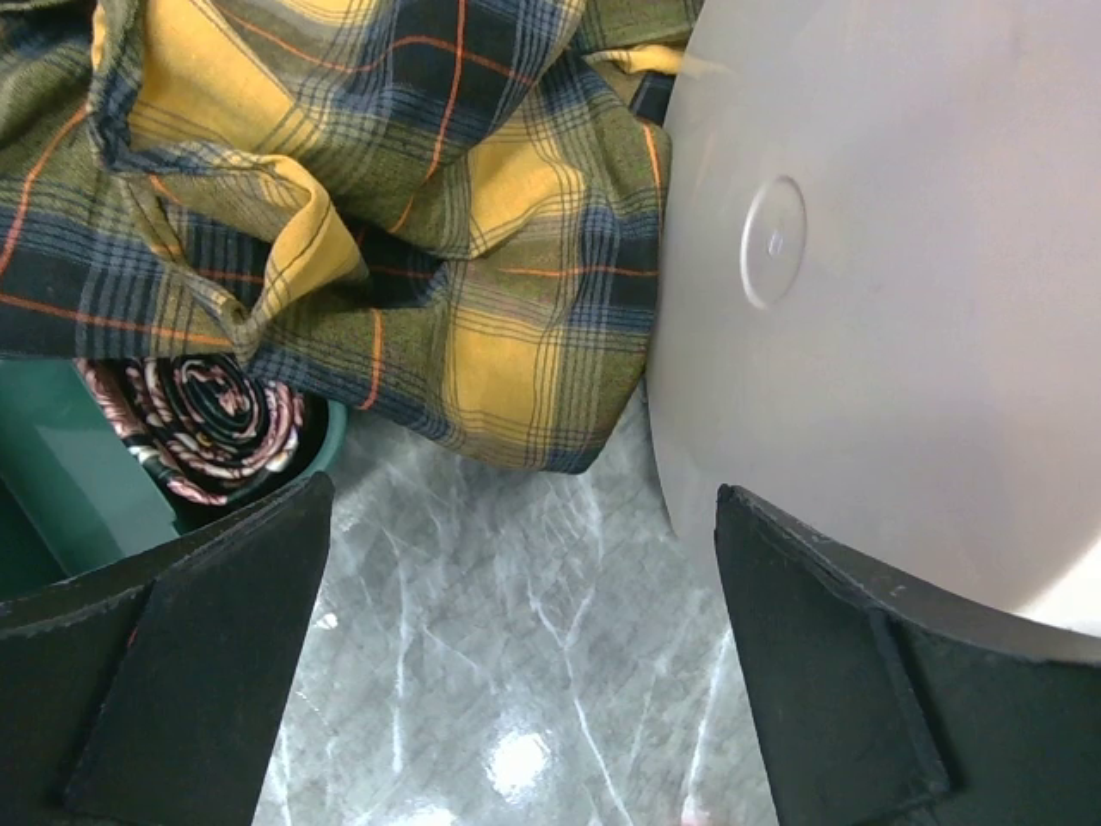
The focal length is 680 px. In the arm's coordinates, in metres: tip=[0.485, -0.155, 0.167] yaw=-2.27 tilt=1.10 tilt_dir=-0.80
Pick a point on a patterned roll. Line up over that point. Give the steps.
Patterned roll: at (209, 429)
Spot straight below the gripper: (468, 527)
Offset right in the picture ≈ -0.098 m
Offset up in the picture ≈ 0.031 m
Picture right, in the arm's axes = (cos(yaw), sin(yaw)) = (cos(-2.27), sin(-2.27)) = (-0.644, -0.765)
Picture up, in the arm's axes = (-sin(yaw), cos(yaw)) = (0.765, -0.644)
Move = offset right × picture right + offset up × picture up = -0.098 × (-0.644, -0.765) + 0.031 × (0.765, -0.644) = (0.087, 0.055) m
Target = tip + move = (0.485, -0.155) + (0.087, 0.055) = (0.572, -0.100) m
Distance to move = √(0.087² + 0.055²) = 0.103 m
Lined up before moving (within 0.02 m)? 0.103 ≥ 0.02, so no
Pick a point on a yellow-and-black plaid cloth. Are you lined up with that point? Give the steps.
Yellow-and-black plaid cloth: at (391, 202)
Spot straight below the gripper: (468, 527)
Offset right in the picture ≈ -0.036 m
Offset up in the picture ≈ 0.098 m
Picture right, in the arm's axes = (cos(yaw), sin(yaw)) = (cos(-2.27), sin(-2.27)) = (-0.644, -0.765)
Picture up, in the arm's axes = (-sin(yaw), cos(yaw)) = (0.765, -0.644)
Move = offset right × picture right + offset up × picture up = -0.036 × (-0.644, -0.765) + 0.098 × (0.765, -0.644) = (0.098, -0.036) m
Target = tip + move = (0.485, -0.155) + (0.098, -0.036) = (0.583, -0.191) m
Distance to move = √(0.098² + (-0.036)²) = 0.104 m
Lined up (within 0.02 m)? 0.104 ≥ 0.02, so no
